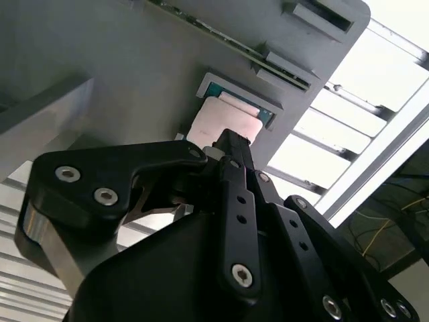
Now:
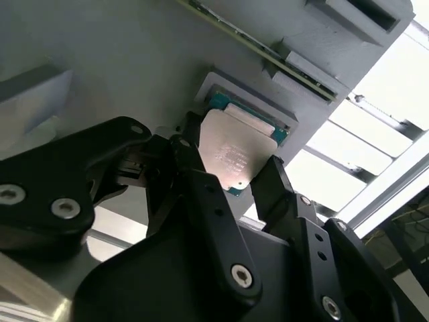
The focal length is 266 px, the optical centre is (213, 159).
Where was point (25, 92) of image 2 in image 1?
[62, 97]
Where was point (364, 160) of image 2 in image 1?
[347, 141]
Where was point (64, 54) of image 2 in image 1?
[87, 65]
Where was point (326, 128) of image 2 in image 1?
[310, 115]
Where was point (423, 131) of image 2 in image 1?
[395, 113]
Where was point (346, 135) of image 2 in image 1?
[327, 119]
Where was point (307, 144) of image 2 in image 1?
[295, 129]
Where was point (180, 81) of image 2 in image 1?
[183, 81]
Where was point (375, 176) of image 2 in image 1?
[358, 155]
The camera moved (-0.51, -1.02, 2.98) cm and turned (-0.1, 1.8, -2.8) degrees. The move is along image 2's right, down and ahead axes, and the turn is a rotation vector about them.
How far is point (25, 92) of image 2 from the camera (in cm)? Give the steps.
Match in image 1: (62, 97)
Lens distortion: small
Without the rotation = (62, 97) rotated by (0.1, -1.8, 2.8) degrees = (54, 88)
Parallax in x = 54 - 25 = 29 px
Pixels from centre = 54 - 213 = -159 px
Depth = (focal length * move right - pixels from centre * move ahead) / parallax = (266 * (-0.51) - (-159) * 2.98) / 29 = (-135.66 - (-473.82)) / 29 = 338.16 / 29 = 11.7 cm
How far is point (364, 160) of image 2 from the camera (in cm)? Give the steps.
Match in image 1: (347, 141)
Lens distortion: small
Without the rotation = (347, 141) rotated by (0.1, -1.8, 2.8) degrees = (337, 147)
Parallax in x = 337 - 364 = -27 px
Pixels from centre = 337 - 213 = 124 px
Depth = (focal length * move right - pixels from centre * move ahead) / parallax = (266 * (-0.51) - 124 * 2.98) / (-27) = (-135.66 - 369.52) / (-27) = -505.18 / (-27) = 18.7 cm
